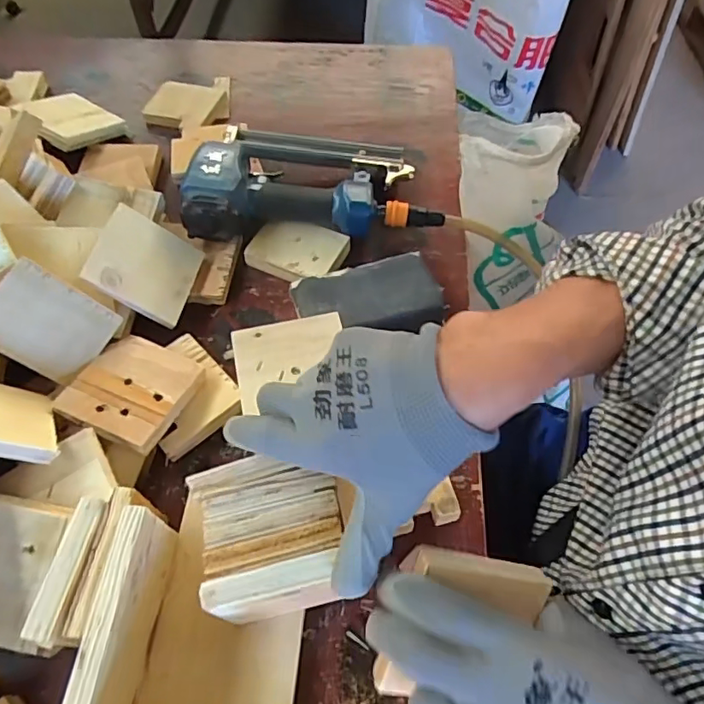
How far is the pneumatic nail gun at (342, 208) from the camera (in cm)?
57.9
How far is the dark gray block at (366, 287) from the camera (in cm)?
51.6
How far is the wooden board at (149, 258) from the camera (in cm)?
51.3
